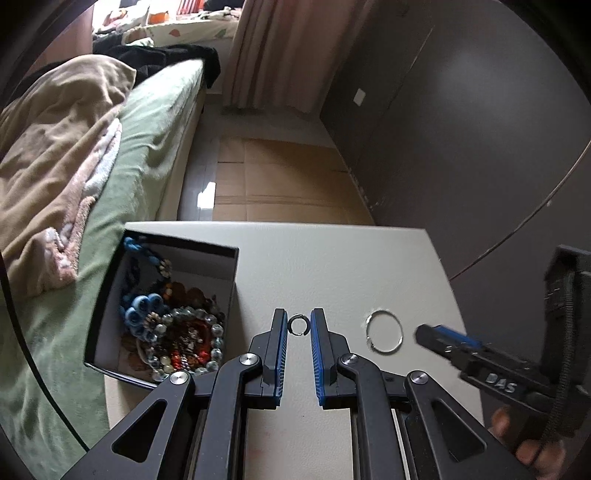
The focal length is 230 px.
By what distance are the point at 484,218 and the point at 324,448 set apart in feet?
2.187

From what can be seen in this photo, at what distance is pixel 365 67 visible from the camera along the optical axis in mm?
866

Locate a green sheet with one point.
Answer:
[148, 148]

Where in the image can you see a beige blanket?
[55, 148]

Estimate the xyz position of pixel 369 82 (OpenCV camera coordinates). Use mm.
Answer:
(370, -891, 872)

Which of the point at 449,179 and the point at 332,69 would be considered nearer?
the point at 449,179

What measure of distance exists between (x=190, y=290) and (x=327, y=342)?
0.137 meters

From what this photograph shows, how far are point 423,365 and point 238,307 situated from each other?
8.63 inches

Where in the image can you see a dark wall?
(480, 129)

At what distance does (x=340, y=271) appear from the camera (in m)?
0.254

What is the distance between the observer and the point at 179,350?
0.149 m

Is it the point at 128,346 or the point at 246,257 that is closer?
the point at 128,346

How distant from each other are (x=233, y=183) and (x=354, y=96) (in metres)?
0.835

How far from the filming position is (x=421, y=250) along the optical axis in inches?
12.21

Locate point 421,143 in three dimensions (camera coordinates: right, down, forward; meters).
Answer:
(0.457, -0.414, 0.671)

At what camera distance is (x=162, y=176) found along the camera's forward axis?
0.397m

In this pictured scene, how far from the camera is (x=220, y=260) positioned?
6.98 inches

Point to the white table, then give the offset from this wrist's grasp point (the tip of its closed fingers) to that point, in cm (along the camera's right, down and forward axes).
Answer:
[332, 266], offset (4.1, -2.4, 12.5)

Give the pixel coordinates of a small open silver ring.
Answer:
(290, 326)

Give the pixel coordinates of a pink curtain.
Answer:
[281, 55]

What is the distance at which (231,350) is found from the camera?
181 millimetres

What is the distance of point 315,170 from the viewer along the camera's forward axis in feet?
3.512

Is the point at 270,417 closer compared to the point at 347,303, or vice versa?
the point at 270,417
